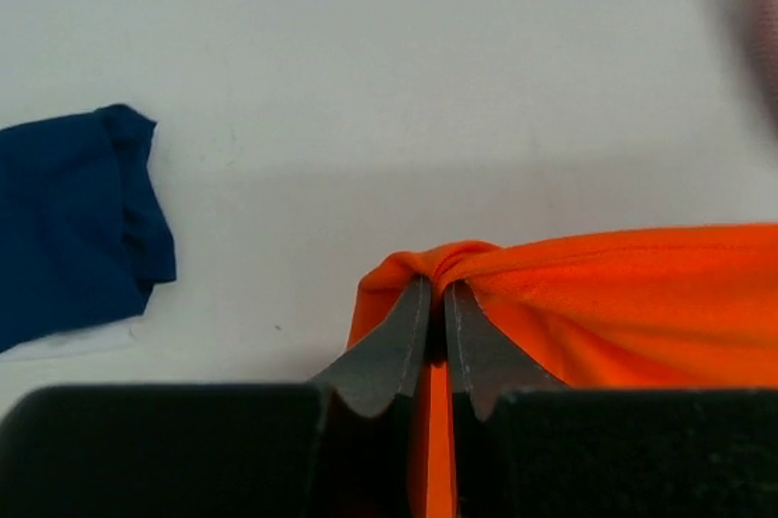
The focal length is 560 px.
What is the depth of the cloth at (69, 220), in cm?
47.5
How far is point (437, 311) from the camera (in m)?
0.119
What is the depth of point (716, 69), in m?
0.729
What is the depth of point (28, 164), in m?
0.457
